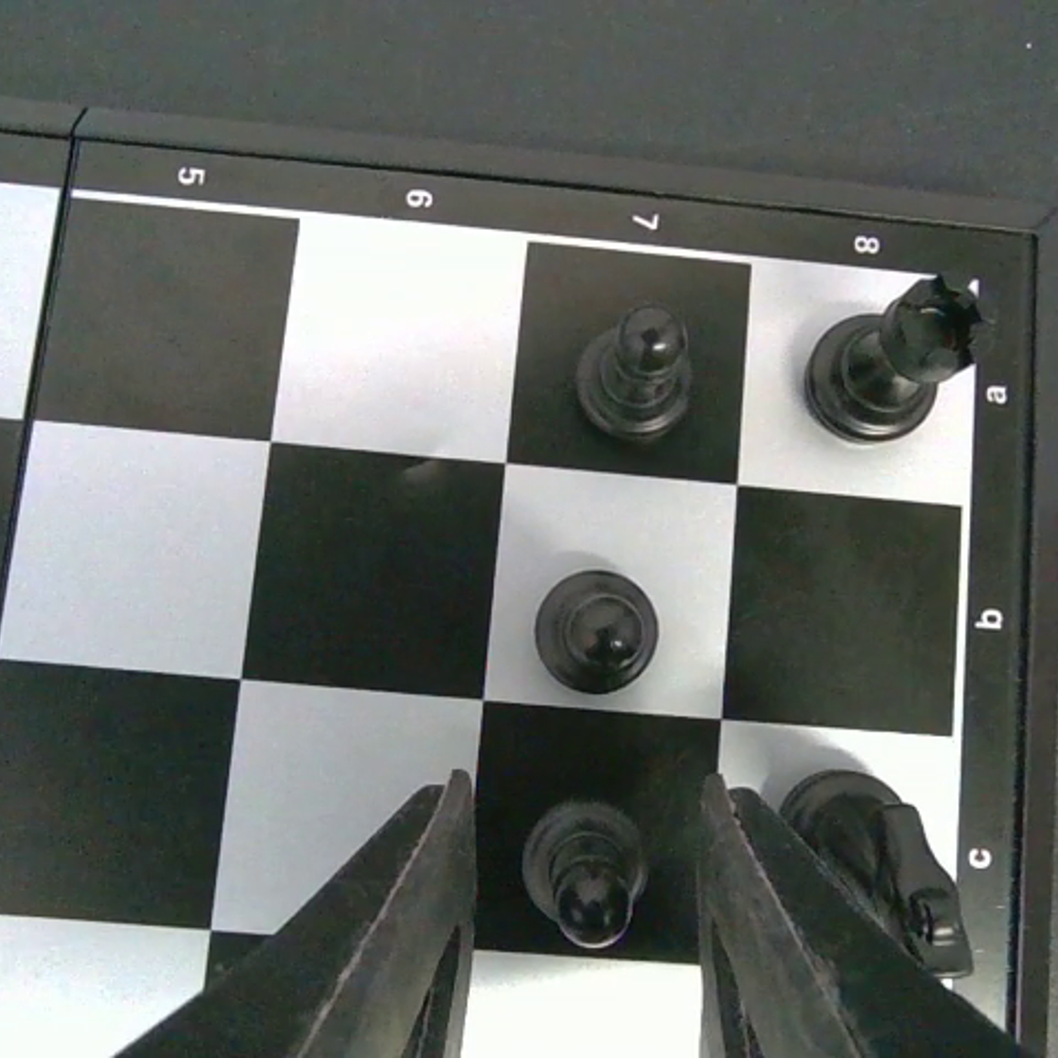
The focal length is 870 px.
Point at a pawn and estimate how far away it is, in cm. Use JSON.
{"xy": [633, 369], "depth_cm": 9.9}
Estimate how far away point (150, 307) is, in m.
0.12
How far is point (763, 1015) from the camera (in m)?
0.06
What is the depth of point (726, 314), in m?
0.12
